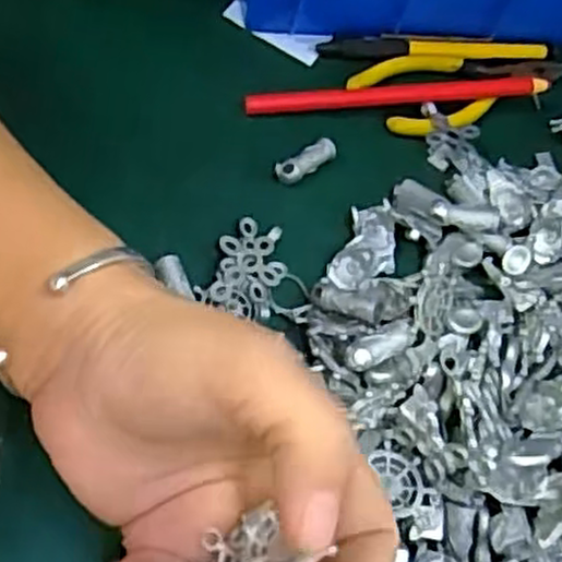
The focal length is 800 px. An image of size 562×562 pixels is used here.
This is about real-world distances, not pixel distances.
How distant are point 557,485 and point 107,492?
164mm

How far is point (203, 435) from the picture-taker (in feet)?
0.72

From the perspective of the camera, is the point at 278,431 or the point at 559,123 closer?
the point at 278,431

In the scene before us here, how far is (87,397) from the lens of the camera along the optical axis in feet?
0.73

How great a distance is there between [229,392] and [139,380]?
0.086ft

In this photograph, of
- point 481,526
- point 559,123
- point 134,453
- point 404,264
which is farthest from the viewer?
point 559,123

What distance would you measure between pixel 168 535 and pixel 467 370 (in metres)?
0.14

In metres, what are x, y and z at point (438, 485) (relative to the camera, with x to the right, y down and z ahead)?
(0.058, 0.075, 0.305)

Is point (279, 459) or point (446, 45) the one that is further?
point (446, 45)

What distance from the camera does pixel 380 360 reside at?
315 millimetres

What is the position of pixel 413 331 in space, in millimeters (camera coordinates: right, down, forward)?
(52, 19, 321)

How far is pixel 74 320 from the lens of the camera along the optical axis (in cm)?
22.8

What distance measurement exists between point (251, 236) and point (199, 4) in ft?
0.46

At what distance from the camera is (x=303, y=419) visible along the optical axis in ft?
0.64

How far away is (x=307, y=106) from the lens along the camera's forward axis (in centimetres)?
38.7

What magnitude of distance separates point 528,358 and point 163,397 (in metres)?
0.18

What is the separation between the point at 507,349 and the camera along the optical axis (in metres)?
0.34

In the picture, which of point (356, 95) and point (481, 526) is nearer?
point (481, 526)

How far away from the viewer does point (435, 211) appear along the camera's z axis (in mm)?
364

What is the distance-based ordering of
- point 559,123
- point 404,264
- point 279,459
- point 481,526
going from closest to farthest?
point 279,459 → point 481,526 → point 404,264 → point 559,123

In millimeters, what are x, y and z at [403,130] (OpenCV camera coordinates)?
(60, -74, 395)

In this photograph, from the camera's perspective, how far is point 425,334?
1.065 ft

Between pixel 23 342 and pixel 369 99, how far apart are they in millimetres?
226
